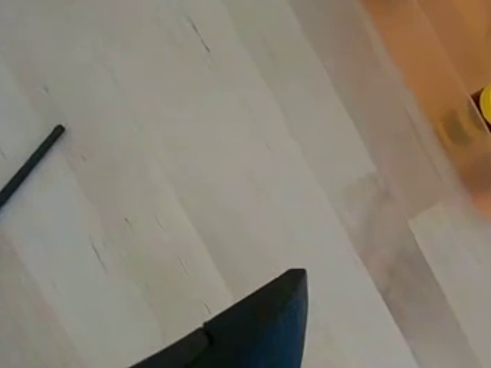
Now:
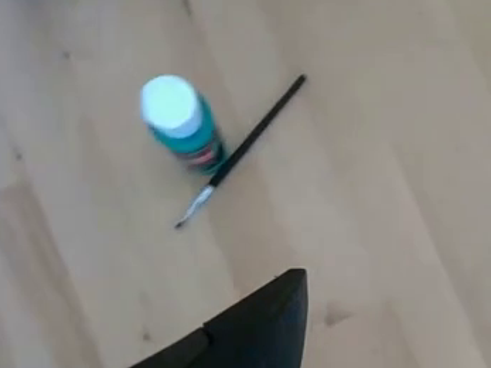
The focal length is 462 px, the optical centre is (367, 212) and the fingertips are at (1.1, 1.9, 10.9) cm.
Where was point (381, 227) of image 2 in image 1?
[171, 286]
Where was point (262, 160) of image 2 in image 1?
[11, 231]
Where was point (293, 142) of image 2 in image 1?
[51, 200]
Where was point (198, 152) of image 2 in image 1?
out of view
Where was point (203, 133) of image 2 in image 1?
out of view
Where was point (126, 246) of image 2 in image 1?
out of view
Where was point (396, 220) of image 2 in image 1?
[189, 276]
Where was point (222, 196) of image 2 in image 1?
out of view
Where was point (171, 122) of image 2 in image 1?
out of view
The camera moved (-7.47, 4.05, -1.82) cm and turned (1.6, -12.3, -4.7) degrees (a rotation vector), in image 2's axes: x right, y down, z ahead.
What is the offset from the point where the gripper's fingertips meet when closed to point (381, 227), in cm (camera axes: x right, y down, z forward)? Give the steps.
Match in image 1: (171, 286)
Lens distortion: small
Corrected for the turn = (171, 286) rotated by (-1.6, 12.3, 4.7) degrees = (274, 283)
Shift in x = 274 - 381 = -107 px
Pixels from centre = 274 - 367 = -93 px
Depth = (focal length * move right - pixels from centre * move ahead) / shift = (462 * (-7.47) - (-93) * (-1.82)) / (-107) = (-3451.14 - 169.26) / (-107) = -3620.4 / (-107) = 33.8 cm
Right of the camera = (x - centre x) * depth / focal length = (381 - 367) * 33.8 / 462 = 1.0 cm
Down from the camera = (y - centre y) * depth / focal length = (227 - 212) * 33.8 / 462 = 1.1 cm
From the fingertips = (right, down, depth) - fingertips = (1.0, 1.1, 33.8) - (1.1, 1.9, 10.9) = (-0.1, -0.8, 22.9) cm
Between the fingers? no
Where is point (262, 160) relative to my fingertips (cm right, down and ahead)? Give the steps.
Match in image 1: (11, 231)
Lens distortion: small
Corrected for the turn = (11, 231) rotated by (-1.6, 12.3, 4.7) degrees = (147, 219)
Shift in x = 147 - 262 = -115 px
Pixels from centre = 147 - 367 = -220 px
Depth = (focal length * move right - pixels from centre * move ahead) / shift = (462 * (-7.47) - (-220) * (-1.82)) / (-115) = (-3451.14 - 400.4) / (-115) = -3851.54 / (-115) = 33.5 cm
Right of the camera = (x - centre x) * depth / focal length = (262 - 367) * 33.5 / 462 = -7.6 cm
Down from the camera = (y - centre y) * depth / focal length = (160 - 212) * 33.5 / 462 = -3.8 cm
From the fingertips = (right, down, depth) - fingertips = (-7.6, -3.8, 33.5) - (1.1, 1.9, 10.9) = (-8.7, -5.7, 22.6) cm
Between the fingers? no
